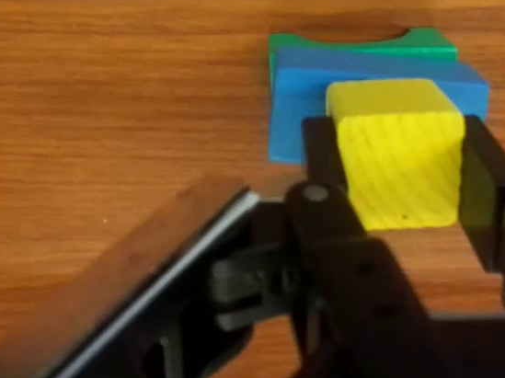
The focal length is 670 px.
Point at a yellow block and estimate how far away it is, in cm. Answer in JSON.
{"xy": [398, 120], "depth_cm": 15.8}
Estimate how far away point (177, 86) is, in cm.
25.6
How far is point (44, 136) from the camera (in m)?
0.261
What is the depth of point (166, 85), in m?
0.256
